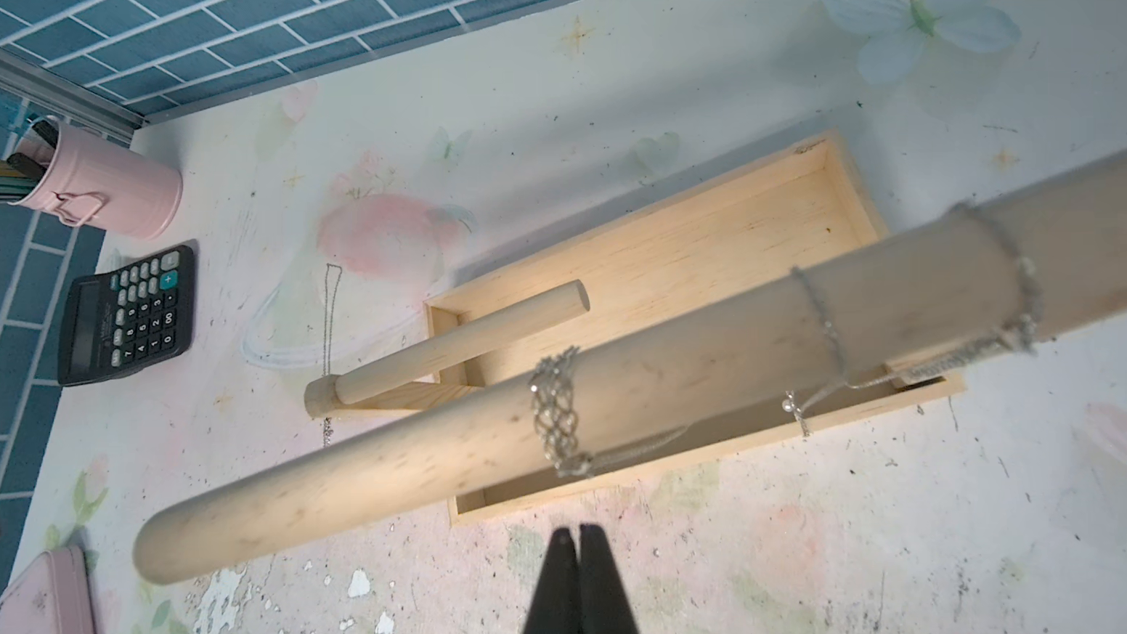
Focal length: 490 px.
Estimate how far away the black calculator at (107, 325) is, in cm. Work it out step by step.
Physical span: about 15.7 cm
Opposite edges: (59, 341), (193, 297)
Span in the image = sqrt((193 - 59)^2 + (341 - 297)^2) = 141 px
Distance from the camera = focal length * physical span / span in the image = 490 * 15.7 / 141 = 54.6 cm
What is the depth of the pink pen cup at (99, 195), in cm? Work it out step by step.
Physical span: about 8.5 cm
Opposite edges: (89, 223), (119, 147)
Span in the image = sqrt((119 - 89)^2 + (223 - 147)^2) = 82 px
Distance from the camera = focal length * physical span / span in the image = 490 * 8.5 / 82 = 50.8 cm
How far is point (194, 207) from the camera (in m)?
0.580
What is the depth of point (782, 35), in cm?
36.7
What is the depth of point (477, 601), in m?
0.342
